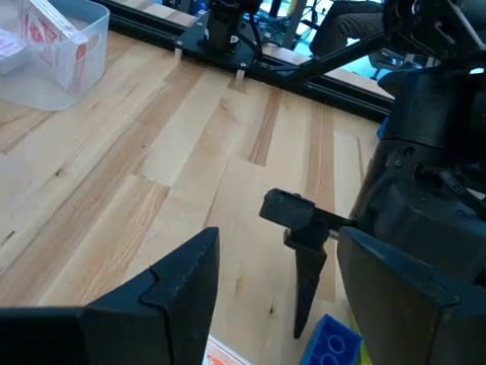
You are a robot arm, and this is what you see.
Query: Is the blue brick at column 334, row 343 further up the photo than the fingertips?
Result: No
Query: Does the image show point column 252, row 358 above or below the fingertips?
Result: Below
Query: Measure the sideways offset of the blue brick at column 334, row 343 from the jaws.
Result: Right by 5.0cm
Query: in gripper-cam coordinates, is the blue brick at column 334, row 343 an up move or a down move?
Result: Down
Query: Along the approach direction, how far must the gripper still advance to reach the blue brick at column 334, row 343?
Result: 9.3cm
